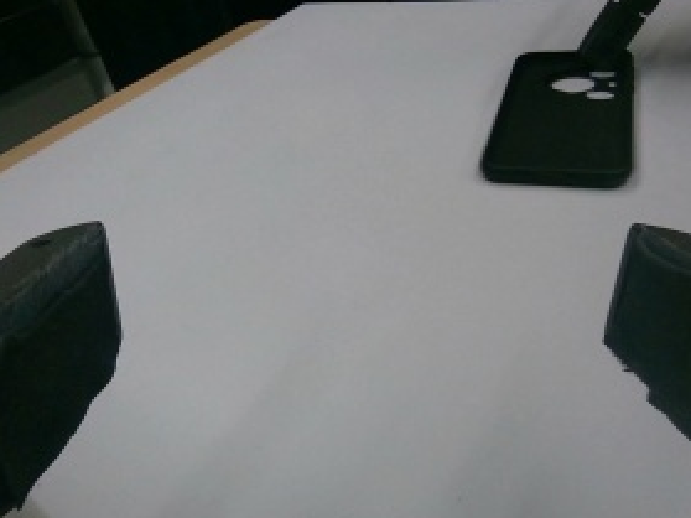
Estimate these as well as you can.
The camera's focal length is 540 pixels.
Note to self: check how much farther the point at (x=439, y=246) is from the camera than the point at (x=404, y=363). Close to 5.5 centimeters.
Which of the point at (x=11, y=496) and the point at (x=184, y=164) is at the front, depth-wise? The point at (x=11, y=496), it seems.
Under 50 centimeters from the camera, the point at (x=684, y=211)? yep
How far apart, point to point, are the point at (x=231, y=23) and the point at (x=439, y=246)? Best guess: 144.0 centimeters.
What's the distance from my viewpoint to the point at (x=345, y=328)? The depth is 24.0 centimeters.
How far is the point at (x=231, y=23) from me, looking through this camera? 150.3 centimeters, roughly.
